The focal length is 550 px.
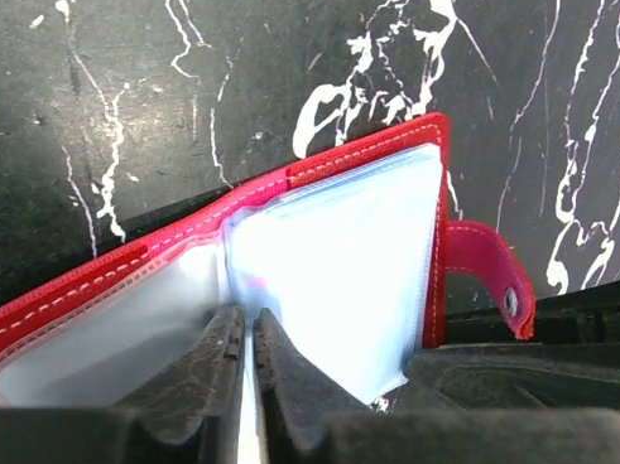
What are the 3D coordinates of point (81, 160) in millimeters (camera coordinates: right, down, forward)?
(-47, -15, 108)

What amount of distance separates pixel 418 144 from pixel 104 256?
0.326ft

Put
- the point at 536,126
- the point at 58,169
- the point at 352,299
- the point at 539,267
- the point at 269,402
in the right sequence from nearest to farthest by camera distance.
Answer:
the point at 269,402
the point at 58,169
the point at 352,299
the point at 536,126
the point at 539,267

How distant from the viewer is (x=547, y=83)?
205mm

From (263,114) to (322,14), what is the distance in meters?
0.03

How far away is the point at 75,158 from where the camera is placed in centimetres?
10.7

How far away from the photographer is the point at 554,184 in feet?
0.78

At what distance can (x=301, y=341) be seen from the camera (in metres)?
0.16

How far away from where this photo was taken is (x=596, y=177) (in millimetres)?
260

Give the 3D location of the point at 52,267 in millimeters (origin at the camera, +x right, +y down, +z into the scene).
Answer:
(-55, 8, 112)

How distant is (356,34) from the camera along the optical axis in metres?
0.14

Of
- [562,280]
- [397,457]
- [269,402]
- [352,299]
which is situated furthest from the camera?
[562,280]

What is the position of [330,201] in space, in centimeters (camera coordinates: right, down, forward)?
(0.5, -0.8, 14.8)

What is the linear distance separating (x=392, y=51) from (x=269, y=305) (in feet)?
0.25

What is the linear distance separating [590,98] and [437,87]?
9.5 cm

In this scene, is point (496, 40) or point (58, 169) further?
point (496, 40)

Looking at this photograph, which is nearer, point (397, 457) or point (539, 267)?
point (397, 457)

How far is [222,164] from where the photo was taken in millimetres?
130

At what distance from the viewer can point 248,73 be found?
0.13 meters

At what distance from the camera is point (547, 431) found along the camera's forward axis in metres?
0.03

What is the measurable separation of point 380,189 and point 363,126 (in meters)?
0.02

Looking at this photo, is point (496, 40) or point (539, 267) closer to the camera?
point (496, 40)

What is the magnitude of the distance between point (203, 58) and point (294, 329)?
0.263ft
